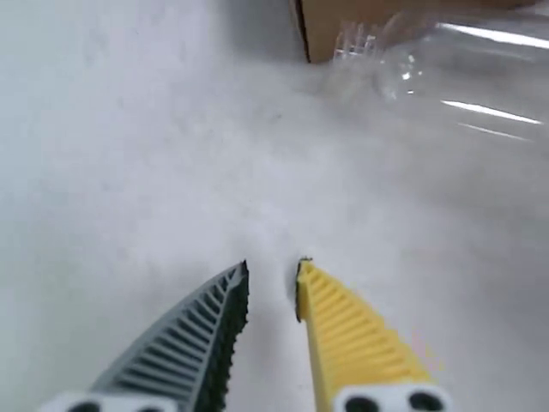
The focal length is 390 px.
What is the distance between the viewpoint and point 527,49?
155mm

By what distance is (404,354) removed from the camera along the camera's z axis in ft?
0.294

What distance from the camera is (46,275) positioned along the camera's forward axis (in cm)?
17.2

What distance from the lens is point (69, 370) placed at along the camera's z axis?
0.159 metres

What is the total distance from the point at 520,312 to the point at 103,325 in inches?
6.26

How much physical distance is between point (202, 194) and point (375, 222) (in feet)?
0.240

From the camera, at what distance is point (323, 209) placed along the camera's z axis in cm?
15.6

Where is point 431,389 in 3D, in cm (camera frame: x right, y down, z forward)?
(3.0, 3.6, 7.6)

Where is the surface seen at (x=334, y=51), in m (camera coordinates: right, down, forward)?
(0.025, -0.066, 0.165)

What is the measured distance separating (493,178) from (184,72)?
0.142m

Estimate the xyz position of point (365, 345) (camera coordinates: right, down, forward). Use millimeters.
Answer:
(22, 33, 94)

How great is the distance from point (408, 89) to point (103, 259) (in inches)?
5.84

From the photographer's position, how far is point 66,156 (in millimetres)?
187

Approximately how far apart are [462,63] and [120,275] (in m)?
0.167

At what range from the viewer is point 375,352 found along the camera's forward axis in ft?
0.300

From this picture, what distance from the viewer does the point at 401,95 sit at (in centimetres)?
16.0

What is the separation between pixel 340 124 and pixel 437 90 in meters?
0.041

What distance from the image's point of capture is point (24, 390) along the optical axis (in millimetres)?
161
